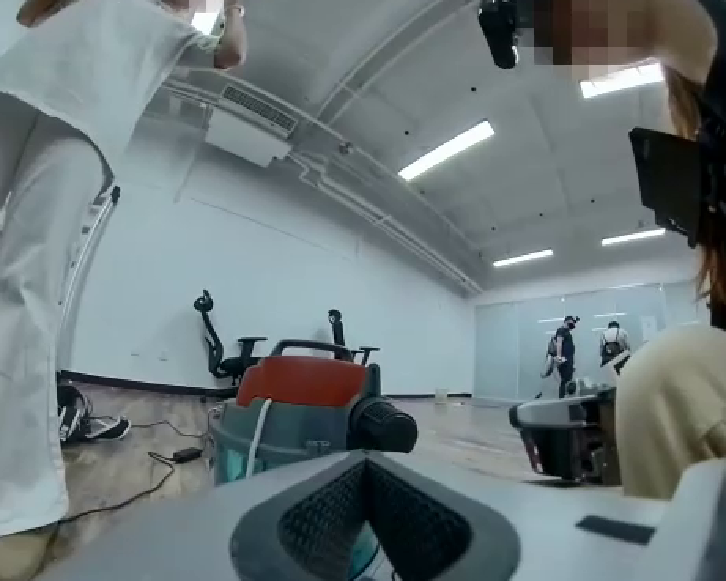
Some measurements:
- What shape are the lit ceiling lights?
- Long, thin rectangles
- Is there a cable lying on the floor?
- Yes, a dark cable runs across the floor.
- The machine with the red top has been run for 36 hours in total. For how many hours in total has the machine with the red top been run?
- 36 hours
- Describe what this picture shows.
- A wide-angle, low view of a white-walled room with people standing around, a machine with a red top in front of the gripper, black office chairs by the wall and long lights on the ceiling.
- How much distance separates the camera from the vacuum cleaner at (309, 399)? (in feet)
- I'd say 0.9ft.
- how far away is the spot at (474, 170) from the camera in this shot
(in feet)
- The depth is 13.0ft.
